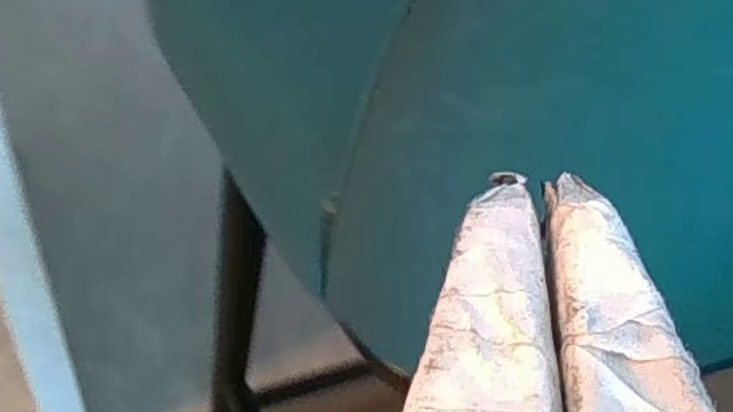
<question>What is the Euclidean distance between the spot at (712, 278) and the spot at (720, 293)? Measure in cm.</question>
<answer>1.2 centimetres</answer>
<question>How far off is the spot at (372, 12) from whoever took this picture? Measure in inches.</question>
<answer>20.0 inches</answer>
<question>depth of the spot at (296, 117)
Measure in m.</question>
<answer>0.438 metres</answer>
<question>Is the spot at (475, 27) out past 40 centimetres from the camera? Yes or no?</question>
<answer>no</answer>
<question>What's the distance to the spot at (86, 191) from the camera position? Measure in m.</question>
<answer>1.302 metres</answer>
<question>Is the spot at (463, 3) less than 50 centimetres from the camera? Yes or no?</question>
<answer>yes</answer>
